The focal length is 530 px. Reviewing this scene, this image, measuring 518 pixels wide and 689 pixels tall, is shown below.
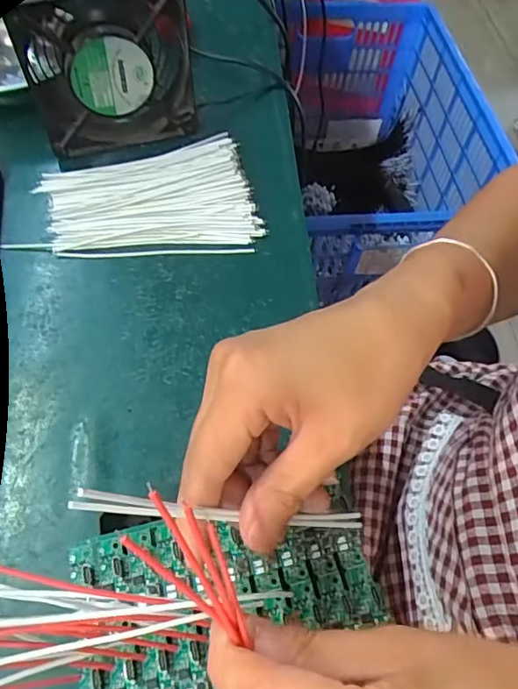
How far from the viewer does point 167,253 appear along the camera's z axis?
0.39 m

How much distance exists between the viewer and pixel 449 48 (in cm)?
112.8

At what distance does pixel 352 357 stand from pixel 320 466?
0.145 feet

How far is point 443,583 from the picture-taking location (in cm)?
30.8

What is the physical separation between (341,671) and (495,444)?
170 millimetres

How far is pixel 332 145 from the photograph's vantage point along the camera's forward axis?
1.45m

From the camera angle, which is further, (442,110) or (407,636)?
(442,110)

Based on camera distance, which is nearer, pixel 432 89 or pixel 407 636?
pixel 407 636

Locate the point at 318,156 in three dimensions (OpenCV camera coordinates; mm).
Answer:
(149, -474, 1341)

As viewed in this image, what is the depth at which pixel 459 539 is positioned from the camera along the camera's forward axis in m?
0.31

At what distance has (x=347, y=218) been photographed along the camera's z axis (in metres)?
0.82

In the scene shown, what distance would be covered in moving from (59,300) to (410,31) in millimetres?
1180

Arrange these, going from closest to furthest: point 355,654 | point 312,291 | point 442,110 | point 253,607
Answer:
point 355,654 < point 253,607 < point 312,291 < point 442,110

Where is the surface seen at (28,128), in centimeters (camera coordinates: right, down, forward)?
(-20.1, -18.9, 46.5)

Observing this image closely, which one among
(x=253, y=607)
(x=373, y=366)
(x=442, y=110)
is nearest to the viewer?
(x=373, y=366)

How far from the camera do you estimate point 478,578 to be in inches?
11.40

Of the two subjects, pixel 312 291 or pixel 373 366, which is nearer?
pixel 373 366

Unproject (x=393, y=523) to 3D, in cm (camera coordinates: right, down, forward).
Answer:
(9.4, 12.5, 37.1)

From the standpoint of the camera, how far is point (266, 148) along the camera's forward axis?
0.44 metres

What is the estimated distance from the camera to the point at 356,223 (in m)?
0.82

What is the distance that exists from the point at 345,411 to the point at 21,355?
23.6 cm

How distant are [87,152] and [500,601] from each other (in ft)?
1.42

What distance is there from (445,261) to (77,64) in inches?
11.64
